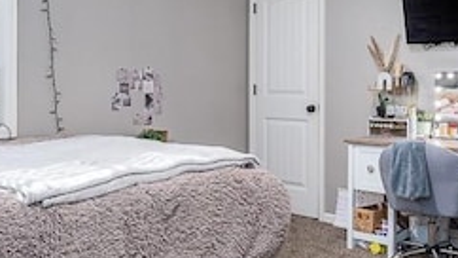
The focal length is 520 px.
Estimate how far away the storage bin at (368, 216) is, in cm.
352.9
